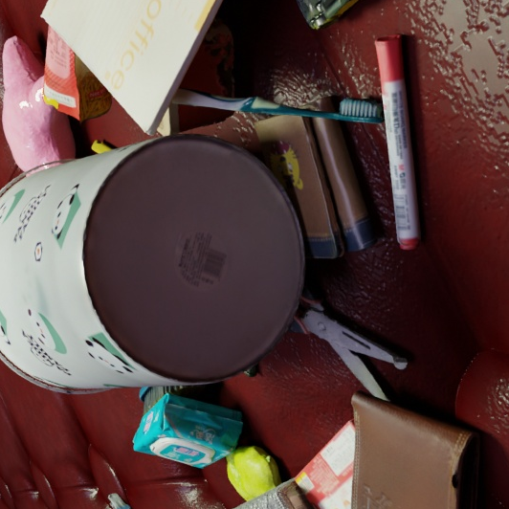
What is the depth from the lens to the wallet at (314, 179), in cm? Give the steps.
Opposite edges: (294, 116), (339, 257)
Physical size parallel to the image plane ≈ 11.1 cm
Size in the image = √((339 - 294)² + (257 - 116)²) = 148 px
Focal length ≈ 880 px
Distance = focal length · physical size / size in the image = 880 · 11.1 / 148 = 66.0 cm
